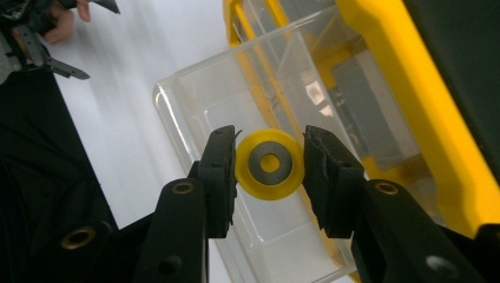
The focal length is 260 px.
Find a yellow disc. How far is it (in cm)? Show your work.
Location: (269, 157)
Opposite edges: (269, 129), (269, 199)
Apparent span = 199 - 129 = 70 px
Real span ~ 2.5 cm
Distance = focal length * real span / apparent span = 260 * 2.5 / 70 = 9.3 cm
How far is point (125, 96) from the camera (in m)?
0.404
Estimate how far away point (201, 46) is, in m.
0.418
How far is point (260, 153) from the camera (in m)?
0.092
